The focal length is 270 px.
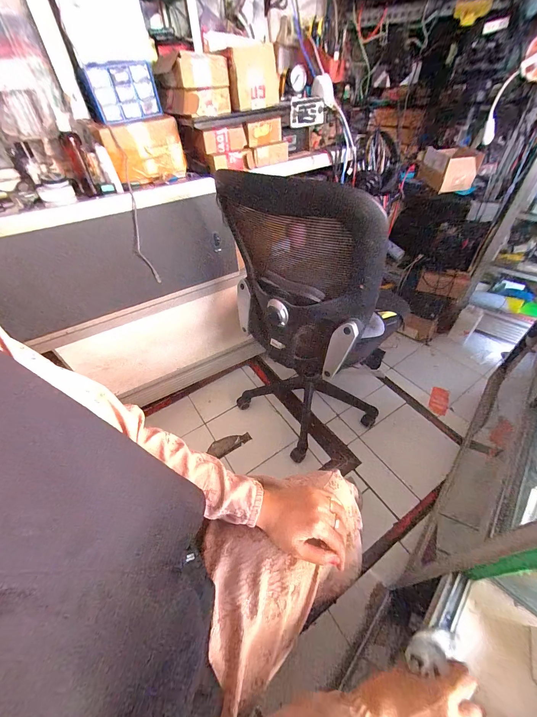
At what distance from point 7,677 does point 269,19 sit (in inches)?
63.97

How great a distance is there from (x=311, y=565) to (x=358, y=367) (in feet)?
3.801

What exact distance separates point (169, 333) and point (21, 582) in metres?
1.000

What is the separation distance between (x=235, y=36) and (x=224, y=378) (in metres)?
1.278

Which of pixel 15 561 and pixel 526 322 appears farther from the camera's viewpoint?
pixel 526 322

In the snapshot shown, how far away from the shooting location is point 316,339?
0.829 m

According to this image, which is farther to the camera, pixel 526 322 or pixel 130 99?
pixel 526 322

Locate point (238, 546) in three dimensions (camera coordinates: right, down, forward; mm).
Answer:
(-43, 271, 398)

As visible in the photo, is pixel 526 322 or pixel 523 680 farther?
pixel 526 322

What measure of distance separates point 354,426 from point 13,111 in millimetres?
1462

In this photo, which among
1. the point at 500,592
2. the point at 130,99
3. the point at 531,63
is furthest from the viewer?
the point at 531,63

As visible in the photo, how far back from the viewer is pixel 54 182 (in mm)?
750

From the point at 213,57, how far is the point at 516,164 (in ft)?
3.640

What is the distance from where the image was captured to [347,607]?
0.775m

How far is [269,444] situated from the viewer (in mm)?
1154

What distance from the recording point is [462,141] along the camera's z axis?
111.5 centimetres

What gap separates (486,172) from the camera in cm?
106.2

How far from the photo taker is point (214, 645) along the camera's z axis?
322 mm

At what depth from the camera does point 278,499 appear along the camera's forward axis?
0.412 m

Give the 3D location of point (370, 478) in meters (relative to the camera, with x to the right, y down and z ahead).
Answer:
(0.387, 0.457, 1.044)

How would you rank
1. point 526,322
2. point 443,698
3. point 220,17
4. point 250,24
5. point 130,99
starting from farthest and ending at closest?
point 526,322 > point 250,24 > point 220,17 > point 130,99 > point 443,698

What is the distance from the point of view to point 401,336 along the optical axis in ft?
5.056

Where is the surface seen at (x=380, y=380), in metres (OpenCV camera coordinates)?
(0.557, 0.111, 1.372)
